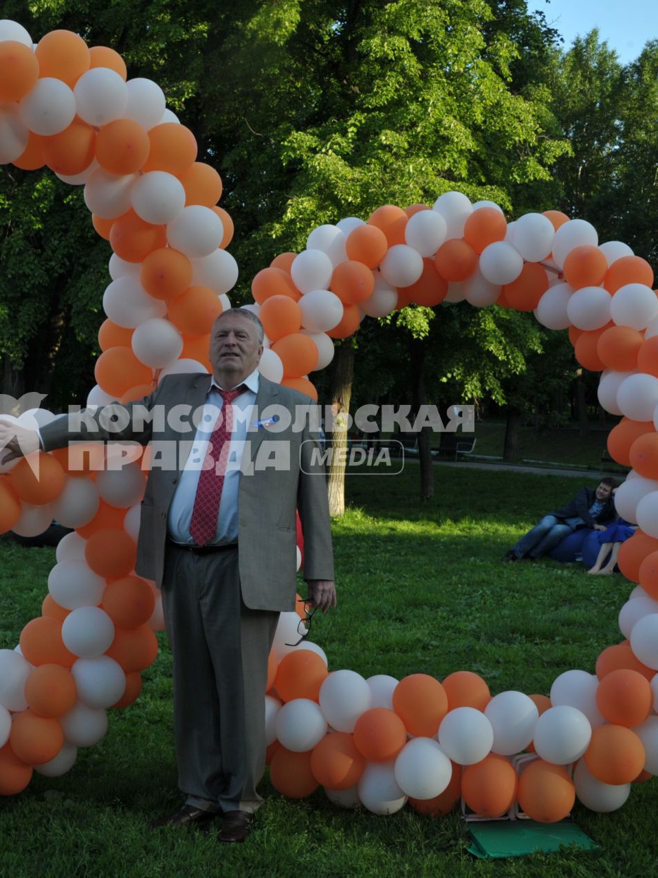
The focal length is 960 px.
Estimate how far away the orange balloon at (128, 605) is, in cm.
434.0
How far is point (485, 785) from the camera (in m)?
4.086
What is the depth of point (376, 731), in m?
4.164
